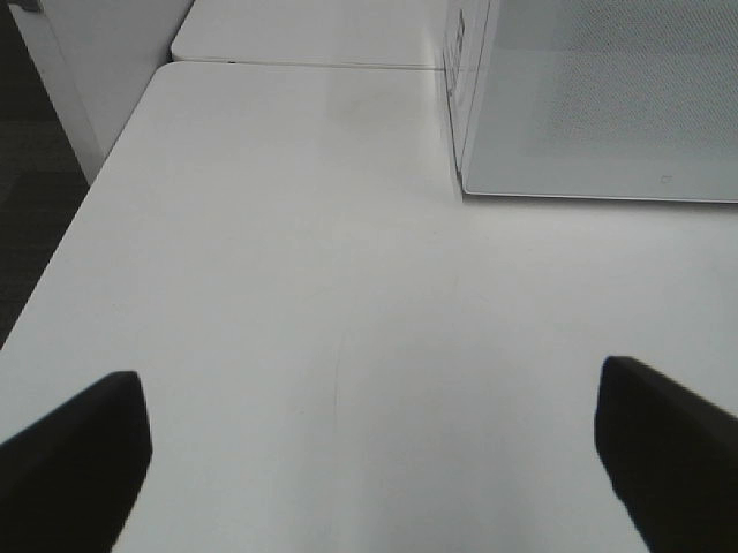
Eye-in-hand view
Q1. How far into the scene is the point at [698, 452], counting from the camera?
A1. 8.8 centimeters.

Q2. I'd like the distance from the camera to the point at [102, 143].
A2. 57.0 centimeters.

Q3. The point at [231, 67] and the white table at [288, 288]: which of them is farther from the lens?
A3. The point at [231, 67].

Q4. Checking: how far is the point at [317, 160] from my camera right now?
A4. 57.7 centimeters.

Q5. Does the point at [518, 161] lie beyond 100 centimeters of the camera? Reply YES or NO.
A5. NO.

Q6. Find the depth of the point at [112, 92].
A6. 58.2 centimeters.

